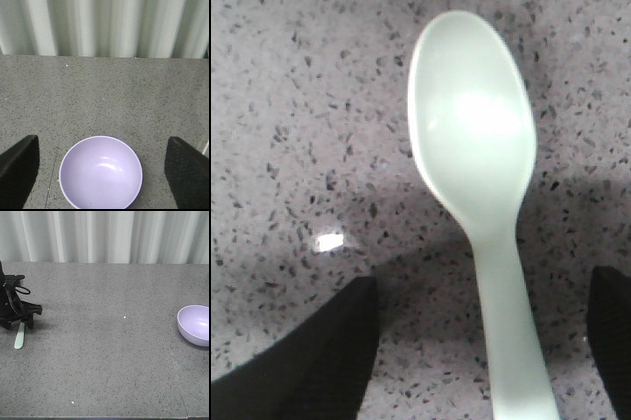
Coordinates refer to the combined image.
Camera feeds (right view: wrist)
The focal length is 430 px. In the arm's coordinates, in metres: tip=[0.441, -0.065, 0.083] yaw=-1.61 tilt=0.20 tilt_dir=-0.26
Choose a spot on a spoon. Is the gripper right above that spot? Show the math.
Spoon: pixel (474, 157)
Going straight down, the gripper lands at: (480, 297)
Gap right in the picture ≈ -0.003 m
Gap up in the picture ≈ 0.039 m
Picture right, in the arm's axes = (cos(yaw), sin(yaw)) = (cos(-1.61), sin(-1.61)) = (-0.039, -0.999)
Picture up, in the arm's axes = (-sin(yaw), cos(yaw)) = (0.999, -0.039)
Move = gap right × picture right + gap up × picture up = -0.003 × (-0.039, -0.999) + 0.039 × (0.999, -0.039) = (0.039, 0.001) m
Goal = tip + move = (0.441, -0.065) + (0.039, 0.001) = (0.480, -0.064) m
Distance to move = √(0.039² + 0.001²) = 0.039 m
Lined up (within 0.02 m)? 0.039 ≥ 0.02, so no
